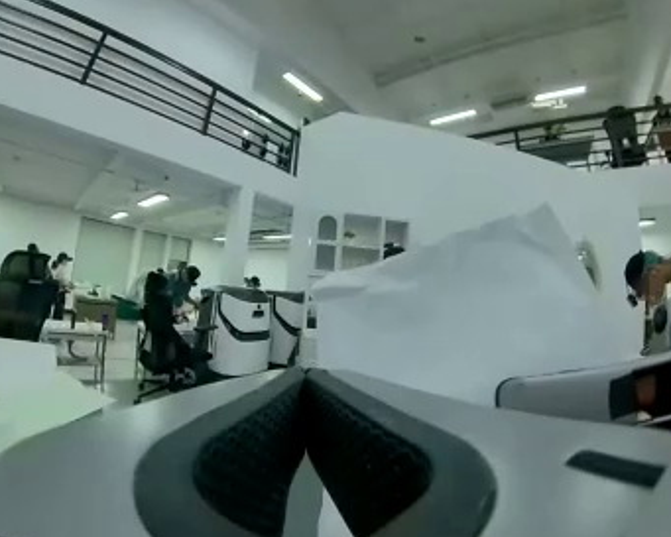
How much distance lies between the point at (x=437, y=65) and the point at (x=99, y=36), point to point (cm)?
Straight line: 633.3cm.
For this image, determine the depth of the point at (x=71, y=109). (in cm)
It's 185.0cm away.
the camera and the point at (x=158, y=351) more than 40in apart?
yes
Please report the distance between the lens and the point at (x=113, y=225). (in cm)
Estimated at 492.2cm.
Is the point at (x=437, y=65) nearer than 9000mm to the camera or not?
yes
